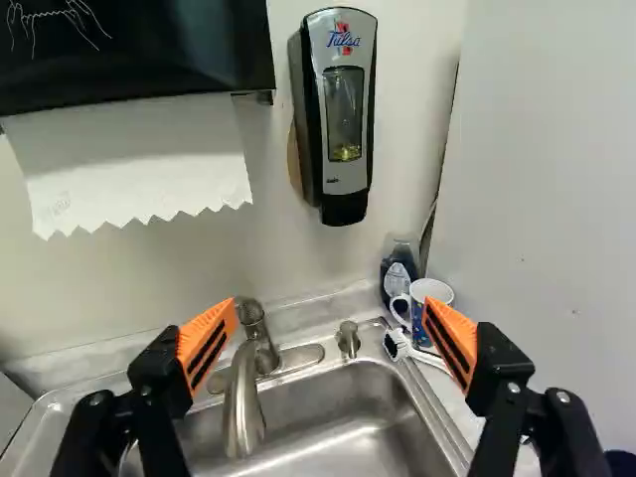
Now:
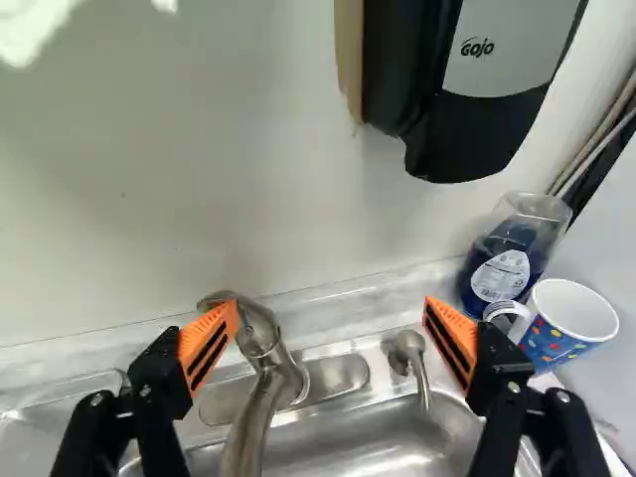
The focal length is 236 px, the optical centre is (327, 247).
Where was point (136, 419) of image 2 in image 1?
on the gripper
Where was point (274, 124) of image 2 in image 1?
[262, 204]
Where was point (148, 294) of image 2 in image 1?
[180, 302]
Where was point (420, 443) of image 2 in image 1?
[370, 415]
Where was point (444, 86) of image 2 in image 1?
[323, 192]
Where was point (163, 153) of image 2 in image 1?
[207, 218]
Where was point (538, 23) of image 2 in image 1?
[352, 171]
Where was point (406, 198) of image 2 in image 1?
[335, 237]
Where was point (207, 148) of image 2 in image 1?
[229, 215]
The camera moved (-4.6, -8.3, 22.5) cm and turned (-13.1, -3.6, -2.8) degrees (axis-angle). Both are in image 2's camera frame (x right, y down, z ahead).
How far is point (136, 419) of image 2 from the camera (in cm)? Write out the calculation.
Same point in image 1: it moves with the camera, so can't triangulate
Depth by eye ≈ 9.0 cm
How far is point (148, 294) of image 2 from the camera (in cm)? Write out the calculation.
Same point in image 1: (180, 302)
Lens distortion: small
Without the rotation = (180, 302) rotated by (13.1, 3.6, 2.8) degrees = (202, 240)
Parallax in x = 202 - 148 = 54 px
Pixels from centre = 202 - 327 = -125 px
Depth = (focal length · move right - pixels from centre · move ahead) / parallax = (236 · (-4.6) - (-125) · 22.5) / 54 = (-1085.6 - (-2812.5)) / 54 = 1726.9 / 54 = 32.0 cm
